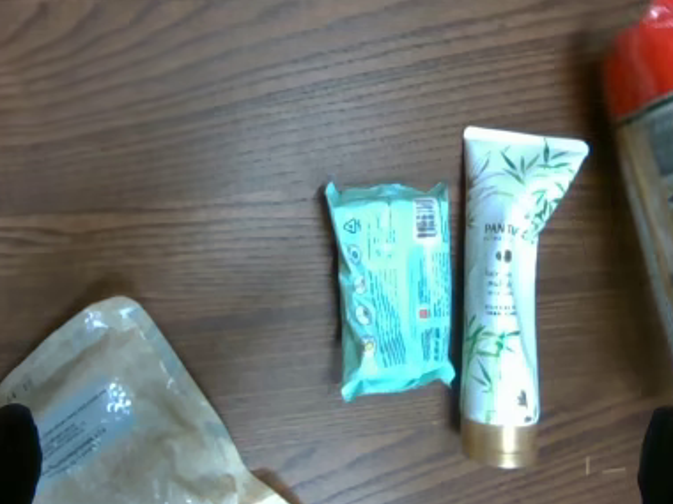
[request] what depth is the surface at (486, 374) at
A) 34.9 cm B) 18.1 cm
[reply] A) 34.9 cm
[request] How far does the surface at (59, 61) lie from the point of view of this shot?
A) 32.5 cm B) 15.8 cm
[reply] A) 32.5 cm
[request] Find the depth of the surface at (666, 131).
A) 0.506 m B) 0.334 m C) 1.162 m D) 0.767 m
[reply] B) 0.334 m
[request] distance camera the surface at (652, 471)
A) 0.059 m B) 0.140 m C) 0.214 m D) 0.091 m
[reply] D) 0.091 m
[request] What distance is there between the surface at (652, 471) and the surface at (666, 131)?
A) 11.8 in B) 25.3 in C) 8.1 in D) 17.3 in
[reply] A) 11.8 in
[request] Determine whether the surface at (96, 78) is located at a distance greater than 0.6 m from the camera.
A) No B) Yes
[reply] A) No
